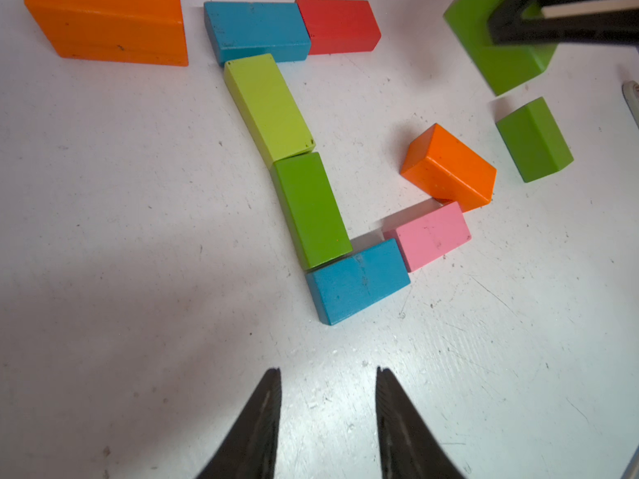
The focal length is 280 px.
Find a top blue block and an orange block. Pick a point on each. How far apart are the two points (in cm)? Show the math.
Top blue block: pixel (249, 29), depth ≈ 16.3 cm
Orange block: pixel (443, 167), depth ≈ 18.2 cm
Offset across the image ≈ 14.3 cm
Depth offset = 18.2 - 16.3 = 1.9 cm
Distance = sqrt(offset across the image^2 + depth offset^2) = sqrt(14.3^2 + 1.9^2) = 14.4 cm
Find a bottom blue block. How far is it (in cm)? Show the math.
Location: (367, 276)
Opposite edges: (314, 301), (404, 264)
Size in the image = sqrt((404 - 314)^2 + (301 - 264)^2) = 97 px
True size ≈ 6.0 cm
Distance from the camera = focal length * true size / size in the image = 280 * 6.0 / 97 = 17.3 cm
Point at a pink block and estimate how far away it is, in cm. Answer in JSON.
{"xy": [438, 232], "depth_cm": 18.6}
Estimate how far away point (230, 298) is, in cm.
14.5
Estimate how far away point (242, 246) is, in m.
0.15
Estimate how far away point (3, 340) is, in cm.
11.2
